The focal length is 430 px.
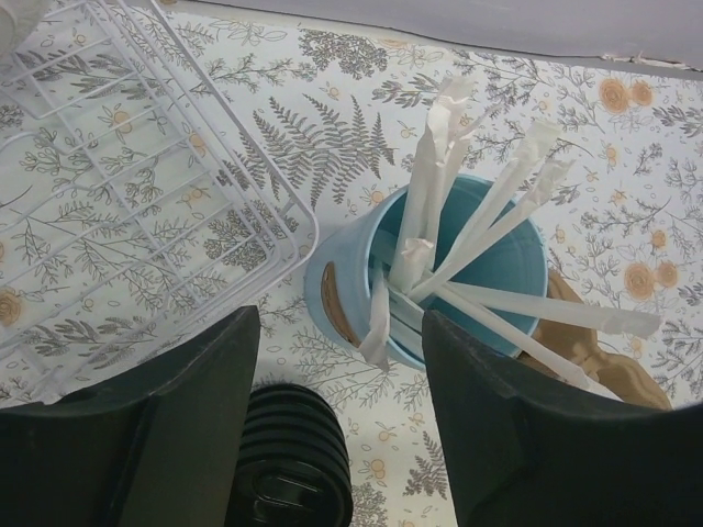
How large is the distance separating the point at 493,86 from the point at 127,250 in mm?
367

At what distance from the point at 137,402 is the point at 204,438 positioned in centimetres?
2.6

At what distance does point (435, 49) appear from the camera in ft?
1.35

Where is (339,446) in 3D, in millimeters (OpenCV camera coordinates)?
(-2, 115, 276)

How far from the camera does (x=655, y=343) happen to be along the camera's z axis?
44.6 centimetres

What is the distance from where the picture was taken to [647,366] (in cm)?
44.0

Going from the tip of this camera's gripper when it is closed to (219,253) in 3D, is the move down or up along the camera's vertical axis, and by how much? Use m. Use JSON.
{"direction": "up", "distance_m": 0.029}

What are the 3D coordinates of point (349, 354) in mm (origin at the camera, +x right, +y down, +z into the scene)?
(6, 72, 359)

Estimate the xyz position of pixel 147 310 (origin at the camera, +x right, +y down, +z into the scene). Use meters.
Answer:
(-0.146, 0.032, 0.321)

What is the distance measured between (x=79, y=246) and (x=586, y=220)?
1.509 feet

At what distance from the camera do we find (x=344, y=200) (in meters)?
0.37

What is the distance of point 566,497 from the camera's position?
0.188ft

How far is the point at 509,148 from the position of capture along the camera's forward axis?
421 millimetres

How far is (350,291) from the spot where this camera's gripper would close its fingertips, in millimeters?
77

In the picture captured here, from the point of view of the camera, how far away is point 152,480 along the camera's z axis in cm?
6.6

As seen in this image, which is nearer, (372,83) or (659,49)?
(372,83)

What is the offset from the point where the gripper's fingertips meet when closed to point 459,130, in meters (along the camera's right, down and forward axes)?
(0.048, -0.073, 0.022)

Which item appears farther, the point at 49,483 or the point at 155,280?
the point at 155,280

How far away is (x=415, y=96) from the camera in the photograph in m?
0.40

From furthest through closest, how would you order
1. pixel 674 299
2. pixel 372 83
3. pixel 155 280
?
pixel 674 299, pixel 372 83, pixel 155 280

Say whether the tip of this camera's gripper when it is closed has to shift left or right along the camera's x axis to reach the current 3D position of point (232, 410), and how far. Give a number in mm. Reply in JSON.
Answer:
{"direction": "left", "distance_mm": 27}

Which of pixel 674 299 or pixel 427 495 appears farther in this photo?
pixel 674 299

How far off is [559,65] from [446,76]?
138 mm

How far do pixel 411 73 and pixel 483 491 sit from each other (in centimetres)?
39.2

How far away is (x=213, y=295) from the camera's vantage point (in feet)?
1.10

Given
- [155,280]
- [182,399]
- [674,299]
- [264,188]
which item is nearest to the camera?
[182,399]
